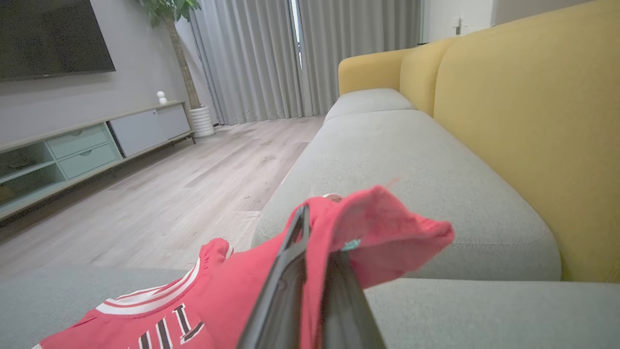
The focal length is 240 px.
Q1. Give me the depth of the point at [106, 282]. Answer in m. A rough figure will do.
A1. 0.37 m.

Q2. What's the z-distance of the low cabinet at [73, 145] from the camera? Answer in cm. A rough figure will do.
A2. 161 cm.

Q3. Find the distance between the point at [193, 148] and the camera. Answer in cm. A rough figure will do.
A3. 265 cm.

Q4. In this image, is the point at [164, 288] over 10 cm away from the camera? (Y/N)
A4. Y.

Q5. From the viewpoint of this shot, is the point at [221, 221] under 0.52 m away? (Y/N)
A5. N.

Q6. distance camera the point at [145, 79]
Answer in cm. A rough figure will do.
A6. 253 cm.

